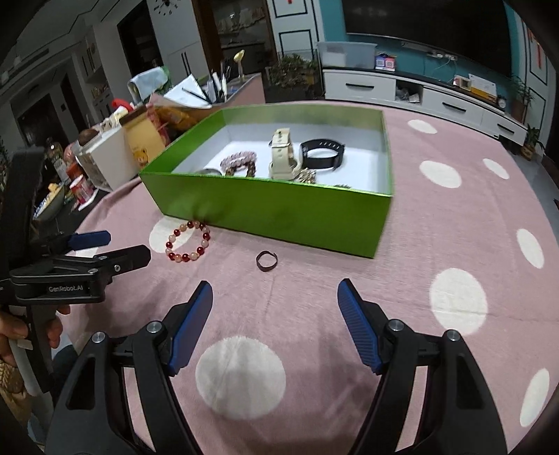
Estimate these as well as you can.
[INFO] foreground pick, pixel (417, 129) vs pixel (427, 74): pixel (417, 129)
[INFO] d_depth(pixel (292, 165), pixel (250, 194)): 11 cm
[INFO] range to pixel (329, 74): 141 cm
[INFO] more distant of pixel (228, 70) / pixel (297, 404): pixel (228, 70)
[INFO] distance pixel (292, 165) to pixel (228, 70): 40 cm
